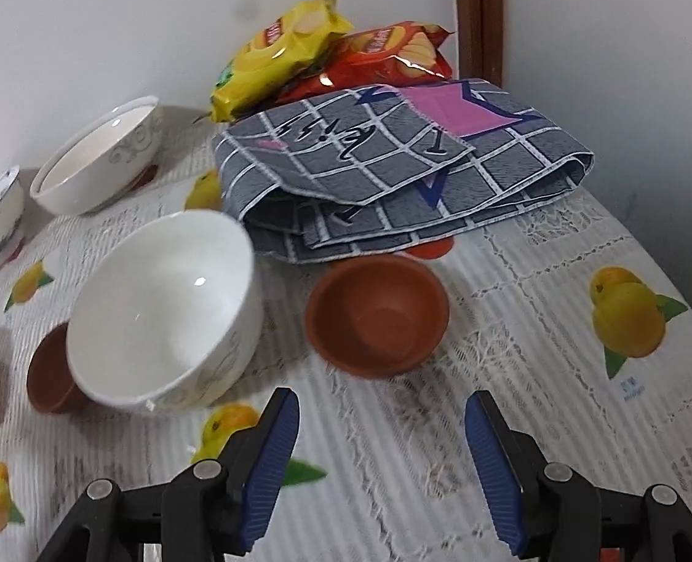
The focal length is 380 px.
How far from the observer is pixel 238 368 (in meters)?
0.176

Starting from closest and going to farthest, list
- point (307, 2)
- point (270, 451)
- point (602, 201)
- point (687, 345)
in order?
point (270, 451) < point (687, 345) < point (307, 2) < point (602, 201)

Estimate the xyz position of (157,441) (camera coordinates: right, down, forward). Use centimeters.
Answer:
(-11.3, 9.1, 18.8)

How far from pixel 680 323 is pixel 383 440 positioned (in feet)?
0.643

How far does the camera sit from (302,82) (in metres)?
0.379

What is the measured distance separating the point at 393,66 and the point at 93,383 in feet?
1.187

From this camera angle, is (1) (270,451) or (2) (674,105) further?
(2) (674,105)

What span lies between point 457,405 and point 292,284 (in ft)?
0.410

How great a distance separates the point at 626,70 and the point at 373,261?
1.137ft

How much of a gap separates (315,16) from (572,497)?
419mm

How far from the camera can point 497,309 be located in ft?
0.664

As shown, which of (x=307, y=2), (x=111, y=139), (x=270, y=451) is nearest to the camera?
(x=270, y=451)

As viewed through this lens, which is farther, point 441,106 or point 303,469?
point 441,106

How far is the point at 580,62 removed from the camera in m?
0.324

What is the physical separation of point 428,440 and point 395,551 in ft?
0.184

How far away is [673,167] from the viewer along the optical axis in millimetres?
258

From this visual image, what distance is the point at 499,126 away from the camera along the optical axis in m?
0.259

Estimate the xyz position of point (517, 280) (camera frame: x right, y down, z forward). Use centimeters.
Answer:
(10.3, -0.1, 21.2)

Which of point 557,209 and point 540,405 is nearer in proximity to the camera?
point 540,405

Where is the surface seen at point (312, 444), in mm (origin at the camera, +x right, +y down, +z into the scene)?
(-18, 80, 175)

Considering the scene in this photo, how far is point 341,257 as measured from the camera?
227 mm

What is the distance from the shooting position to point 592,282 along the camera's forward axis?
20.1cm

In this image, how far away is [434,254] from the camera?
23.5cm
